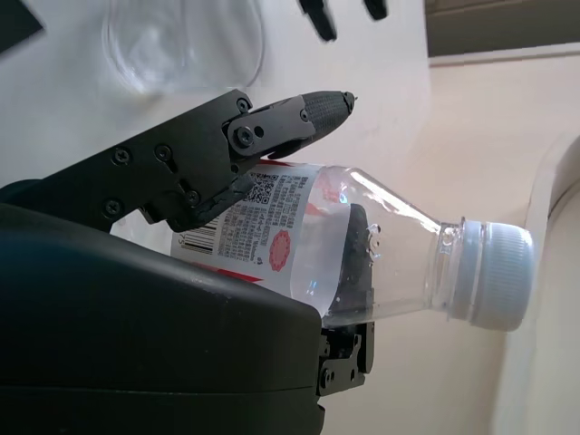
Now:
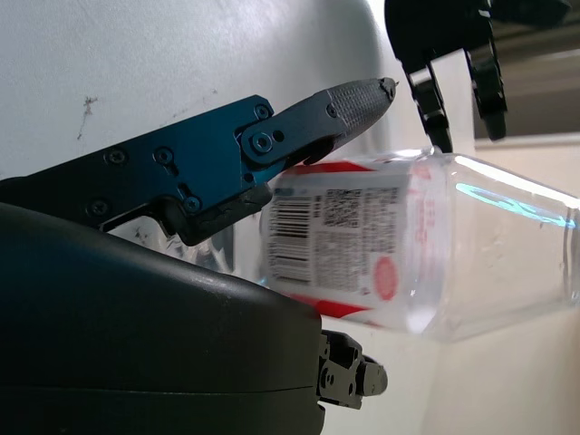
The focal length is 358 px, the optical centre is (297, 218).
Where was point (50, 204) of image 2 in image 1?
on the gripper
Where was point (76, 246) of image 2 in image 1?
on the gripper
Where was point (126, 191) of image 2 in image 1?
on the gripper
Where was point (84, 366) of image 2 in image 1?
on the gripper
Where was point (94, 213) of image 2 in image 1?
on the gripper
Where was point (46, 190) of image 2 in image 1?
on the gripper
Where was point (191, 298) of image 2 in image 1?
on the gripper
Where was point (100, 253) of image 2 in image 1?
on the gripper
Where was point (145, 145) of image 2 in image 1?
on the gripper
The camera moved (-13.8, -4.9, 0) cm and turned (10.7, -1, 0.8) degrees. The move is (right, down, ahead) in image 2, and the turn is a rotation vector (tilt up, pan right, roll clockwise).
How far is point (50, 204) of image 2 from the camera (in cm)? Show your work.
Match in image 1: it moves with the camera, so can't triangulate
Depth ~ 6.7 cm
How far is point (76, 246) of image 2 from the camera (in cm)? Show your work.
Match in image 1: it moves with the camera, so can't triangulate
Depth ~ 5.3 cm
